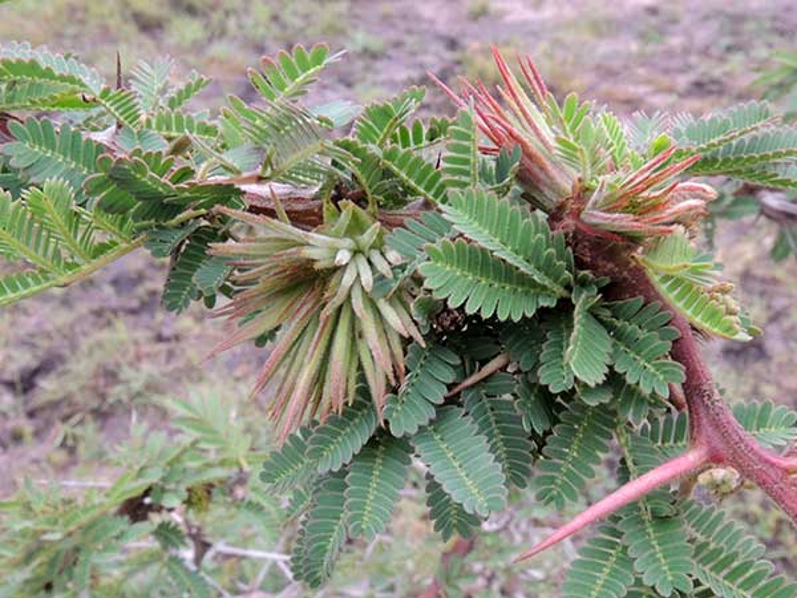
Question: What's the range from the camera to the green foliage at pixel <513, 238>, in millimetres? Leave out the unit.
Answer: 158

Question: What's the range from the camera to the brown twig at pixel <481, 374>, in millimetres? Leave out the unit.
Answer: 168

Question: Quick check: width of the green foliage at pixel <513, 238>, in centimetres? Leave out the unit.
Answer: 0.8

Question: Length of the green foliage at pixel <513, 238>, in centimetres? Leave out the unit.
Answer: 2.1

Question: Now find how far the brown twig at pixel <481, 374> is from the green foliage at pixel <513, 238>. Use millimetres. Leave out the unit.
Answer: 23

